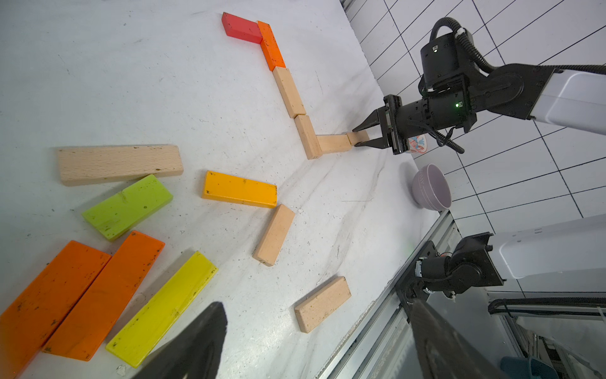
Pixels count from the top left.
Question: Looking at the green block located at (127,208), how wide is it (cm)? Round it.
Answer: 3 cm

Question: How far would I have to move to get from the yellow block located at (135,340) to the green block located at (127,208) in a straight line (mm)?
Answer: 104 mm

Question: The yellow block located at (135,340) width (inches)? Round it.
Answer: 1 in

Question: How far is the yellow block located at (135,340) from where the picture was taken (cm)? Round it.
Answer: 17 cm

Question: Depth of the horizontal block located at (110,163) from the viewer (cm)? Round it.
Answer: 20 cm

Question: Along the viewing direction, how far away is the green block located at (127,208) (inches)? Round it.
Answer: 8 in

